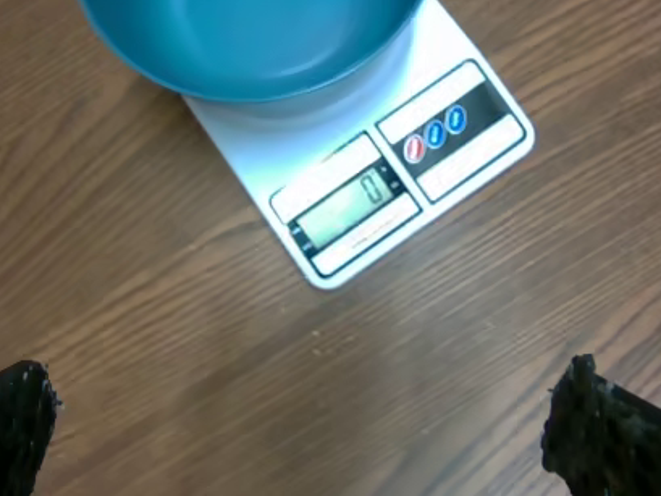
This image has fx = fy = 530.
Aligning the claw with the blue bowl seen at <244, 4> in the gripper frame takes 3.5 cm to the left and 4.5 cm up.
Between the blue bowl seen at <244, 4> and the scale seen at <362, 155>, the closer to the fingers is the scale.
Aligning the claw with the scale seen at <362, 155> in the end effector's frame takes 3.0 cm to the right and 3.1 cm down.
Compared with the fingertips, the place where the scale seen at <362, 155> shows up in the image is higher.
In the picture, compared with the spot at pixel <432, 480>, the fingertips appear higher.
